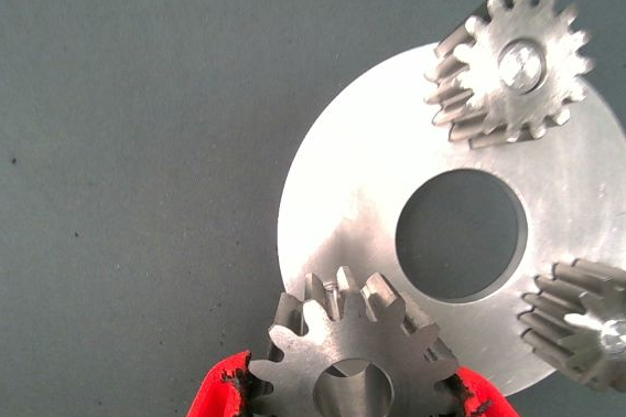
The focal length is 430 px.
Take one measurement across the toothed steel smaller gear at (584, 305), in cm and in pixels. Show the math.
True size ≈ 4.6 cm
Opposite edges: (584, 260), (584, 383)
Size in pixels = 383 − 260 = 123 px
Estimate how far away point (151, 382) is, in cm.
17.7
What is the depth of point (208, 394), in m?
0.078
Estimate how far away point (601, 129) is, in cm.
15.8
